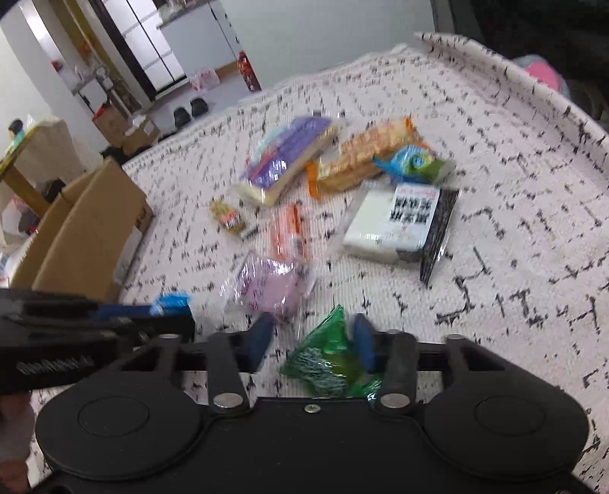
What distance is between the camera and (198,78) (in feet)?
6.203

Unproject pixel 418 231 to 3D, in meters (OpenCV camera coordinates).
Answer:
(0.060, -0.011, 0.154)

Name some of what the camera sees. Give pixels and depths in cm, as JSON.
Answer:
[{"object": "green snack packet", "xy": [330, 357], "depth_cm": 12.6}]

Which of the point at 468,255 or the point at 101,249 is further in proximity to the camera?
the point at 101,249

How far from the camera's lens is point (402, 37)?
1.018 m

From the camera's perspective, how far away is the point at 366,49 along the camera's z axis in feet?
3.543

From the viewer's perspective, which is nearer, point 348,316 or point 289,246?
point 348,316

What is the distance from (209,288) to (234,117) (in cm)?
28.6

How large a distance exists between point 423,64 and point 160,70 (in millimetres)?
3156

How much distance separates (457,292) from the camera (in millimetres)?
149

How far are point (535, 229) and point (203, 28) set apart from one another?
261.2cm

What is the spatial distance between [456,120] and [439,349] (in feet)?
0.766

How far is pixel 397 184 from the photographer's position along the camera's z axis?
18.3cm

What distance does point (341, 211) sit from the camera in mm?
224

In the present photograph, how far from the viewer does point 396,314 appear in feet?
0.524

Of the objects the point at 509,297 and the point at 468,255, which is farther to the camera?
the point at 468,255

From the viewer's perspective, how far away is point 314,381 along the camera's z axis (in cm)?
12.6

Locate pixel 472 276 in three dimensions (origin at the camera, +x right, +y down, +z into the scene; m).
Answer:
(0.096, 0.016, 0.151)
